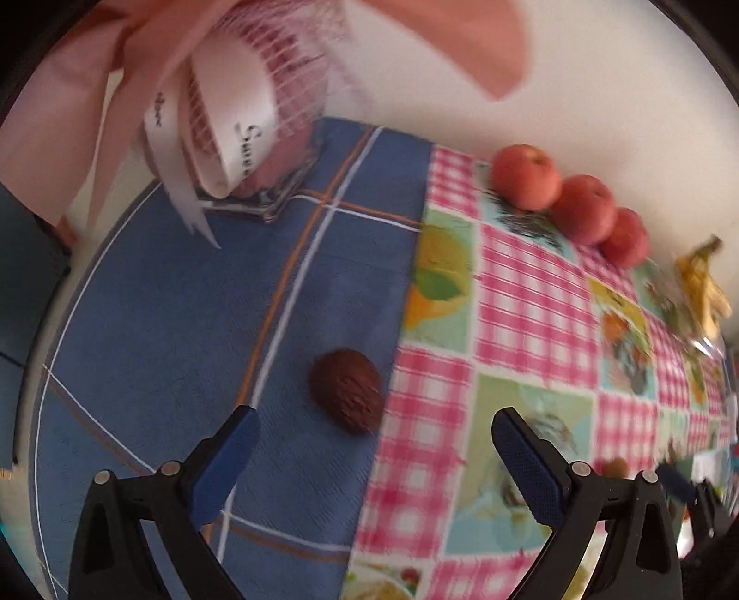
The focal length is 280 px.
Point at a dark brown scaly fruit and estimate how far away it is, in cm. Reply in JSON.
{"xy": [347, 390], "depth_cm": 12.9}
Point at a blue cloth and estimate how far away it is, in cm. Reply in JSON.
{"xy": [162, 323], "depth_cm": 15.1}
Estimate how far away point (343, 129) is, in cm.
26.3
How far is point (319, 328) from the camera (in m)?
0.167
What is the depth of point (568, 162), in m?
0.242
